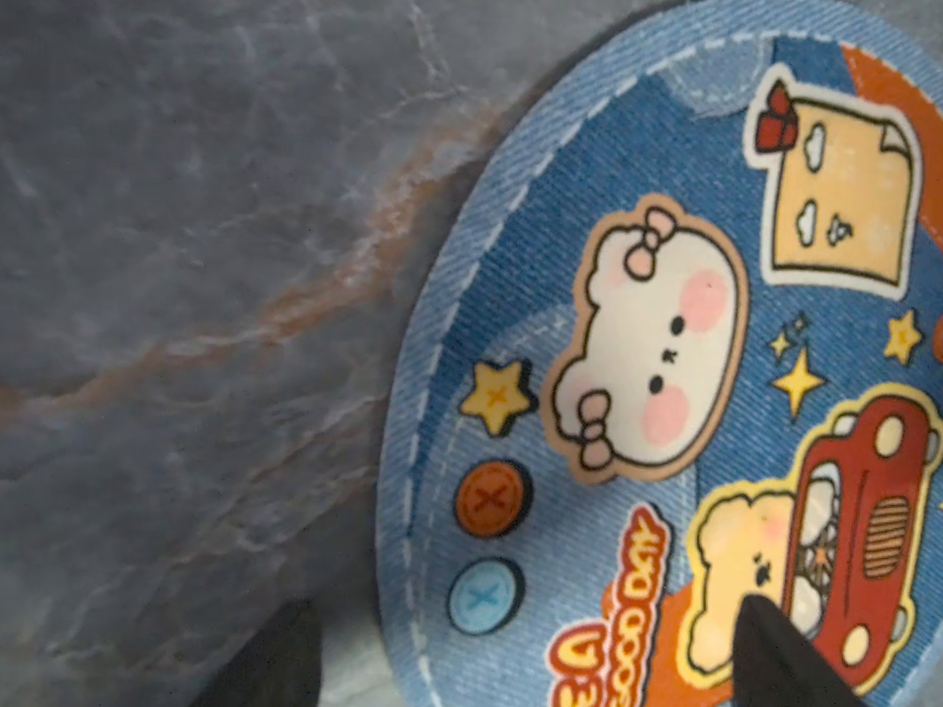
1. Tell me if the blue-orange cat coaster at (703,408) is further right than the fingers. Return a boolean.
true
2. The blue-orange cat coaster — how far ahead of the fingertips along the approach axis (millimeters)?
36 mm
